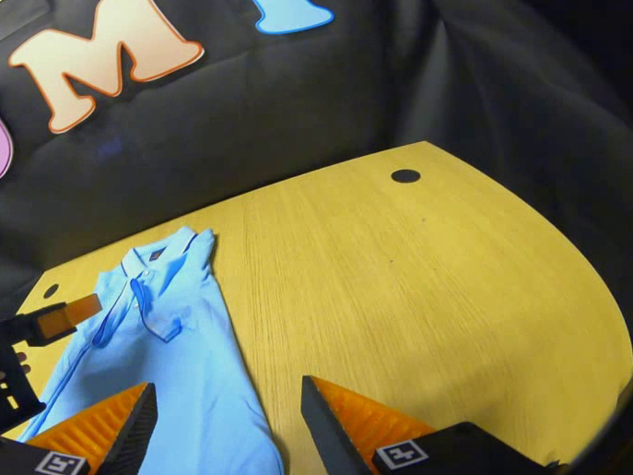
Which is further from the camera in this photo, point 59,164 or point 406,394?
point 59,164

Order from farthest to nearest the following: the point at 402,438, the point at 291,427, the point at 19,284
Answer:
1. the point at 19,284
2. the point at 291,427
3. the point at 402,438

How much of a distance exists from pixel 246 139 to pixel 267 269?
0.327 metres

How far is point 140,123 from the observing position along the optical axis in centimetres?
46.7

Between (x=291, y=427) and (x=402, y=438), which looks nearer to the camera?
(x=402, y=438)

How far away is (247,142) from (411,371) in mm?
534

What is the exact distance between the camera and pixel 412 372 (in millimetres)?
244

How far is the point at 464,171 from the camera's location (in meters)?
0.521

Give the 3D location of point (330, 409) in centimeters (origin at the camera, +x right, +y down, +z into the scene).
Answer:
(1.2, 8.3, 11.0)

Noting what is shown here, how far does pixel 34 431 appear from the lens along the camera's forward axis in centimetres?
17.5

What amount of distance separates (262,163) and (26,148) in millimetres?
535

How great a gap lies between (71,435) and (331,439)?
104 mm

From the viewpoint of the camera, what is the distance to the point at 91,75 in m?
0.366

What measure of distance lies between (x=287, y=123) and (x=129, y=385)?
0.590m

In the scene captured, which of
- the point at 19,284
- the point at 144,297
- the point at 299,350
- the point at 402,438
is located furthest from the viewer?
the point at 19,284

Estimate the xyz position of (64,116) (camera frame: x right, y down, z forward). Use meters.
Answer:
(-0.467, -0.301, 0.383)

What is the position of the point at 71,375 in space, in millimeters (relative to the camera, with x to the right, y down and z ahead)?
(-339, 231, 271)

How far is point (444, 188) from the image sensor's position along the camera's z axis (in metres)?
0.483

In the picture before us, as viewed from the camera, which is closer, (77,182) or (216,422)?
(216,422)

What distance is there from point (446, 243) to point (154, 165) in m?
0.556

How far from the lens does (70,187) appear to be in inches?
18.62

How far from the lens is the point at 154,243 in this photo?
1.710ft

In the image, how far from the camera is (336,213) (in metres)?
0.486
